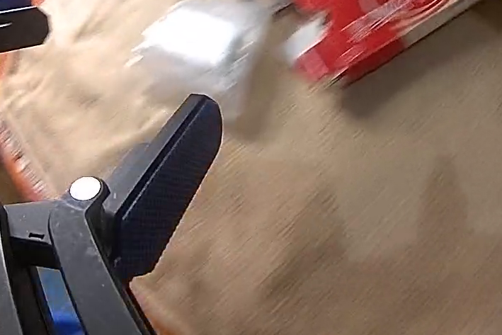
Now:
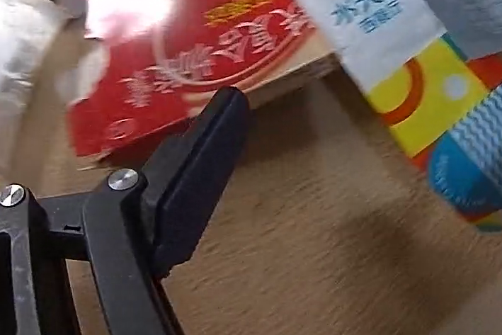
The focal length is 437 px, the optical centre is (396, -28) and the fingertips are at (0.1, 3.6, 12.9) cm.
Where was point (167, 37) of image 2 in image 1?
out of view
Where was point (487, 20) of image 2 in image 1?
out of view
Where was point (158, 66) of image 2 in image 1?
[369, 14]
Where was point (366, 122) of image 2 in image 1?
[501, 27]
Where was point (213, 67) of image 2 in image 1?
[410, 6]
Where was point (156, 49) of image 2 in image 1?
[364, 6]
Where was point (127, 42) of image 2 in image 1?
[341, 6]
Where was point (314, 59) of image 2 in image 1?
out of view
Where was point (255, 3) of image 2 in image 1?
out of view
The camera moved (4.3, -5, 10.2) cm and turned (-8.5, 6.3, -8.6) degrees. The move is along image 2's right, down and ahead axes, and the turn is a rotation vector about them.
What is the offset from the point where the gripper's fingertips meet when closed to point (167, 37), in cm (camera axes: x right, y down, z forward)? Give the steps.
Match in image 1: out of view, so can't triangulate
Depth ≈ 14.1 cm
Right of the camera ≈ -8.3 cm
Down from the camera ≈ 2.3 cm
From the fingertips = (right, down, depth) - fingertips = (-8.3, 2.3, 14.1) - (0.1, 3.6, 12.9) = (-8.4, -1.3, 1.2) cm
Between the fingers? no
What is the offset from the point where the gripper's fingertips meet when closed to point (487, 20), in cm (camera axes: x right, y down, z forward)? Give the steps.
Match in image 1: out of view, so can't triangulate
Depth ≈ 14.6 cm
Right of the camera = (x - centre x) * depth / focal length = (487 - 396) * 14.6 / 437 = 3.0 cm
Down from the camera = (y - centre y) * depth / focal length = (20 - (-28)) * 14.6 / 437 = 1.6 cm
From the fingertips = (right, down, depth) - fingertips = (3.0, 1.6, 14.6) - (0.1, 3.6, 12.9) = (2.9, -2.0, 1.7) cm
Between the fingers? no
